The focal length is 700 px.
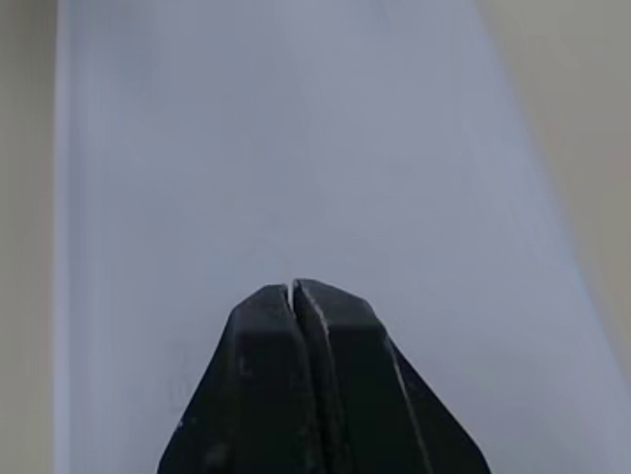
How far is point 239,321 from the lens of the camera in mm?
81

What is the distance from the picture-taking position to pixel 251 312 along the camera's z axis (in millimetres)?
83

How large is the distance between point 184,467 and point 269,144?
83 mm

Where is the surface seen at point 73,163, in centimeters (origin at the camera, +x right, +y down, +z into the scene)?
(-4.7, -1.4, 13.1)

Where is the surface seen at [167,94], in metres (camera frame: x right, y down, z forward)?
(-0.030, -0.029, 0.140)

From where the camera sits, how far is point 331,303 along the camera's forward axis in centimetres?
8.4

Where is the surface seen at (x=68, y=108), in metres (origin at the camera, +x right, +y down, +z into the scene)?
(-0.051, -0.026, 0.138)

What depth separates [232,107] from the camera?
140mm

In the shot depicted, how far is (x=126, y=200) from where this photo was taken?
127 mm

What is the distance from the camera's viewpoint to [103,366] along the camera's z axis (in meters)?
0.113

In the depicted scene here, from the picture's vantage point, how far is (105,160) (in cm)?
13.2

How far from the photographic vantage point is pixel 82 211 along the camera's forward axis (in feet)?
0.415

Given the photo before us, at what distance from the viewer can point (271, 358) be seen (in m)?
0.073
